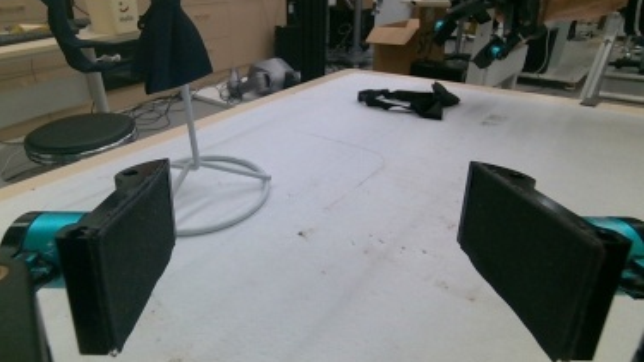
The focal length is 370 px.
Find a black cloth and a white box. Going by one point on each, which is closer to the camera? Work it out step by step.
Black cloth: at (172, 64), depth ≈ 22.8 cm
White box: at (112, 6), depth ≈ 141.6 cm
Compare the depths: 22.8 < 141.6
Closer: black cloth
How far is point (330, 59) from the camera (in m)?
3.653
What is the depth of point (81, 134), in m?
1.096
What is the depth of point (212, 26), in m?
2.988
